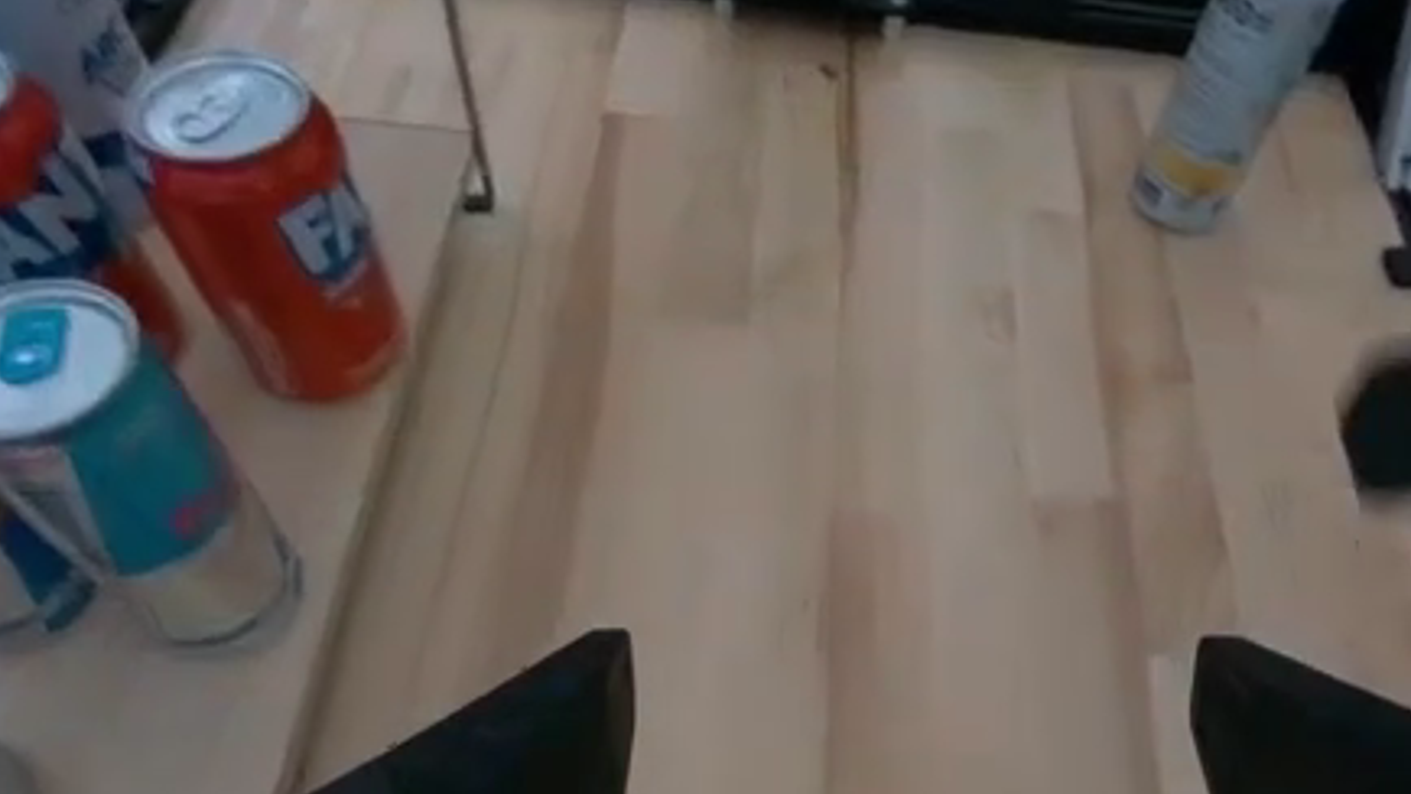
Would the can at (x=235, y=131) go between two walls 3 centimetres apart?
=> no
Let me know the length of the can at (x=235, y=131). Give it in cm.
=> approx. 12.8 centimetres
